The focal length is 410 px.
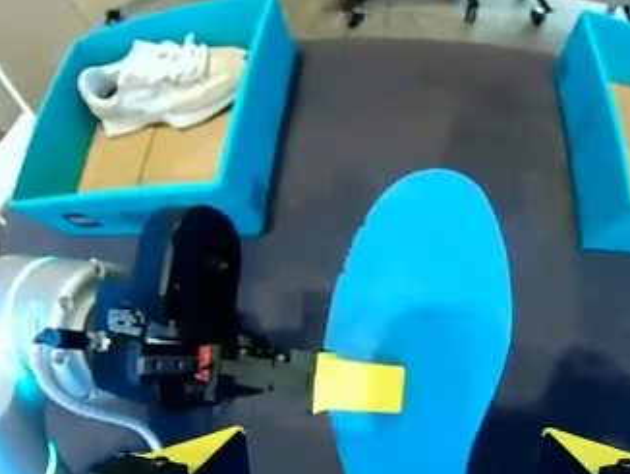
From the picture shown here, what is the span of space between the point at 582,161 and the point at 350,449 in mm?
462

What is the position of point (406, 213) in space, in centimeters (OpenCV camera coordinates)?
(4.5, -1.2, 19.7)

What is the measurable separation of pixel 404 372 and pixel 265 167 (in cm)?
39.0

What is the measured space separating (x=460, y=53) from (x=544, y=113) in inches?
6.26

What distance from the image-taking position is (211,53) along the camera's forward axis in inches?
21.35

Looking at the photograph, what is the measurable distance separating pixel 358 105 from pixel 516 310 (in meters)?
0.349

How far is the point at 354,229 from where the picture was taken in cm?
50.0

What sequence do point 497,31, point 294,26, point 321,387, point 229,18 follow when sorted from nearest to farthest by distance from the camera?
point 321,387, point 229,18, point 497,31, point 294,26

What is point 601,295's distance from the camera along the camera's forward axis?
16.25 inches

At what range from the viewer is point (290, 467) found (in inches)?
16.88

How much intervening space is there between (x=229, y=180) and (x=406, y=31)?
1493 mm

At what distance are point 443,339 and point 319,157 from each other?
1.312ft

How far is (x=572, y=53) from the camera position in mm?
436

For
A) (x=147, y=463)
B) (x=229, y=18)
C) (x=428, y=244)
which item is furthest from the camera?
(x=229, y=18)

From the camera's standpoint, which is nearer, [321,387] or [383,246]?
[321,387]

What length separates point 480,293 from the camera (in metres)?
0.178

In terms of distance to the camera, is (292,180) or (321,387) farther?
(292,180)

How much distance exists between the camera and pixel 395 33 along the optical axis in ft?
5.164

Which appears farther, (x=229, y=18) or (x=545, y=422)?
(x=229, y=18)

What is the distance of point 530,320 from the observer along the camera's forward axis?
424mm

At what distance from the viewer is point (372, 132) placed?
1.767 ft

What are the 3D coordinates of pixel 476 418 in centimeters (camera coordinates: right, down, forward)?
(7.2, 8.3, 16.3)

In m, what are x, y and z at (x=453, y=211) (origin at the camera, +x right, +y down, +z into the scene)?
(0.067, -0.013, 0.193)
